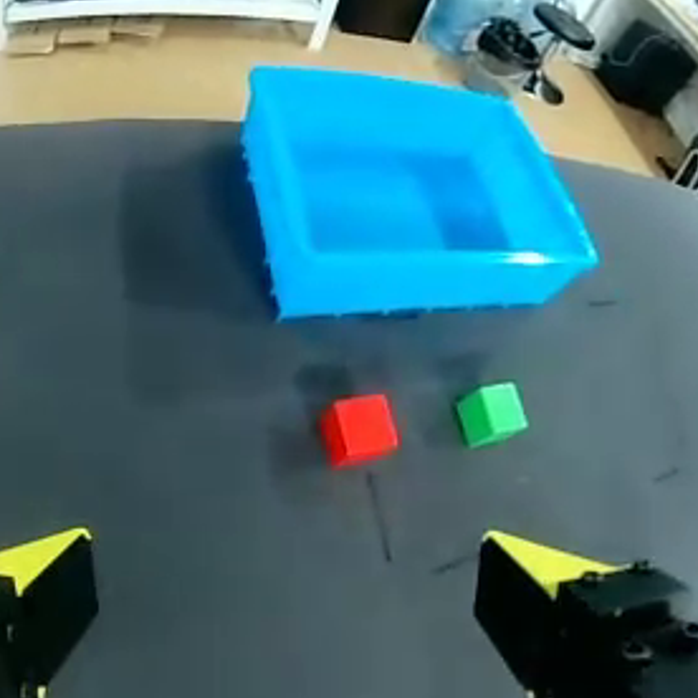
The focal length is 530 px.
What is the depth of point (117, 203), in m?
0.339
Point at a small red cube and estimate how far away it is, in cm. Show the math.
Pixel: (357, 423)
Edges: (351, 397), (366, 458)
Apparent size = sqrt((366 - 351)^2 + (458 - 397)^2) = 63 px
True size ≈ 3.3 cm
Distance = focal length * true size / apparent size = 530 * 3.3 / 63 = 27.8 cm
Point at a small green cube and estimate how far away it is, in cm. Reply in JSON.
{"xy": [494, 410], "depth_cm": 29.8}
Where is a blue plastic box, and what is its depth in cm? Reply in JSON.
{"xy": [408, 195], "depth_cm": 39.7}
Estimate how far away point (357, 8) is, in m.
1.670
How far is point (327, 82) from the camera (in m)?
0.341
